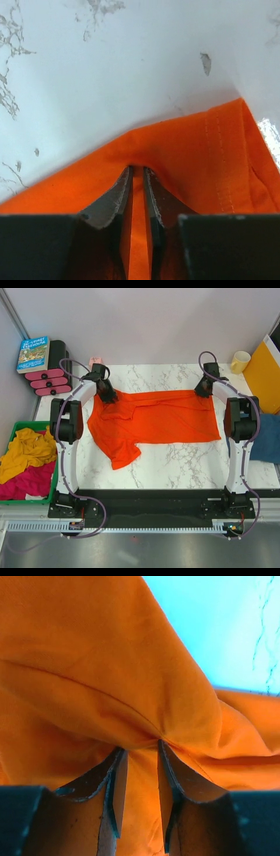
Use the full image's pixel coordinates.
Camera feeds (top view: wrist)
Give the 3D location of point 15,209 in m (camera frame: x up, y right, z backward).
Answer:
(-0.063, -0.113, -0.206)

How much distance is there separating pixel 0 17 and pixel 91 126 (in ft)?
0.34

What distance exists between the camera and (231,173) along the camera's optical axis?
0.416 feet

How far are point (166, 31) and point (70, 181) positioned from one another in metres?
0.12

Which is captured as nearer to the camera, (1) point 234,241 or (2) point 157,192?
(1) point 234,241

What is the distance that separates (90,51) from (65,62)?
0.02m

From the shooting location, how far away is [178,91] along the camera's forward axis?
13.4cm

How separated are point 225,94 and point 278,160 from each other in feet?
0.15

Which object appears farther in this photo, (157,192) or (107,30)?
(107,30)

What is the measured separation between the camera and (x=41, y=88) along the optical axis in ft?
0.54

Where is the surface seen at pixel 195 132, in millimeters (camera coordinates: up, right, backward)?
(4, 32, -129)

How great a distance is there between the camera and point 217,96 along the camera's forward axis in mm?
127

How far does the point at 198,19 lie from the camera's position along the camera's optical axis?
120 mm

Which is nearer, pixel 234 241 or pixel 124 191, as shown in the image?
pixel 234 241

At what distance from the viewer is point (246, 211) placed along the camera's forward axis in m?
0.13

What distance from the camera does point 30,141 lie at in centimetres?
18.2

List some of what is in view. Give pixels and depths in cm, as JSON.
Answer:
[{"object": "hem", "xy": [212, 157], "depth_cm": 12.9}]

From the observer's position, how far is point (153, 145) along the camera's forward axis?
0.461 feet
